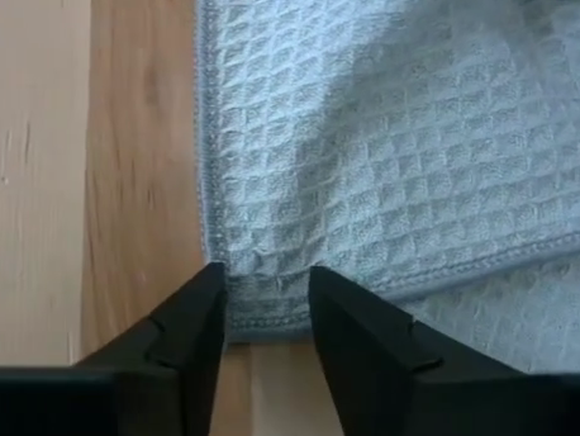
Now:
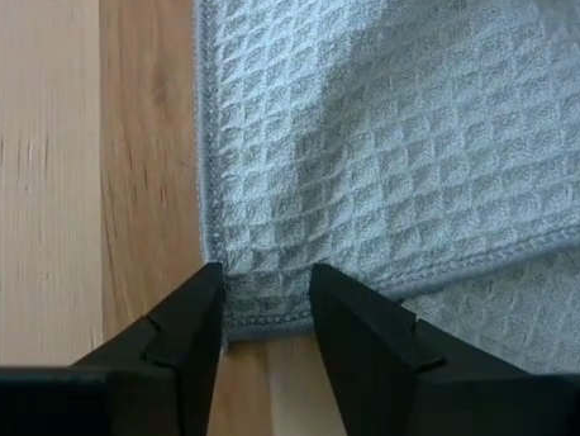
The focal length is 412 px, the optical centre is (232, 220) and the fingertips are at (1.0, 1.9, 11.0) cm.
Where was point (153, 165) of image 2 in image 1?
[142, 164]
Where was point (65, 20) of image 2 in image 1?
[54, 13]
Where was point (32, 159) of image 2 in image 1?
[11, 148]
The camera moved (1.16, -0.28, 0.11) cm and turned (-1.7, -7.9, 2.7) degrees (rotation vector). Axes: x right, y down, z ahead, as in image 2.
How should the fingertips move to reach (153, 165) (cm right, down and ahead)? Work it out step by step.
Same point in image 1: (142, 164)
Lens distortion: small
With the camera's turn undone = (142, 164) rotated by (1.7, 7.9, -2.7) degrees = (197, 156)
Shift in x = 197 - 153 = 44 px
Pixels from centre = 197 - 232 = -35 px
Depth = (focal length · move right - pixels from centre · move ahead) / shift = (412 · 1.16 - (-35) · 0.11) / 44 = (477.92 - (-3.85)) / 44 = 481.77 / 44 = 10.9 cm
Right of the camera = (x - centre x) · depth / focal length = (153 - 232) · 10.9 / 412 = -2.1 cm
Down from the camera = (y - centre y) · depth / focal length = (165 - 220) · 10.9 / 412 = -1.5 cm
From the fingertips = (right, down, depth) - fingertips = (-2.1, -1.5, 10.9) - (1.0, 1.9, 11.0) = (-3.1, -3.4, -0.1) cm
Between the fingers? no
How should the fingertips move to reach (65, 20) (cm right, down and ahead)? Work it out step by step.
Same point in image 1: (54, 13)
Lens distortion: small
With the camera's turn undone = (54, 13) rotated by (1.7, 7.9, -2.7) degrees = (107, 15)
Shift in x = 107 - 65 = 42 px
Pixels from centre = 107 - 232 = -125 px
Depth = (focal length · move right - pixels from centre · move ahead) / shift = (412 · 1.16 - (-125) · 0.11) / 42 = (477.92 - (-13.75)) / 42 = 491.67 / 42 = 11.7 cm
Right of the camera = (x - centre x) · depth / focal length = (65 - 232) · 11.7 / 412 = -4.7 cm
Down from the camera = (y - centre y) · depth / focal length = (20 - 220) · 11.7 / 412 = -5.7 cm
From the fingertips = (right, down, depth) - fingertips = (-4.7, -5.7, 11.7) - (1.0, 1.9, 11.0) = (-5.7, -7.6, 0.7) cm
Between the fingers? no
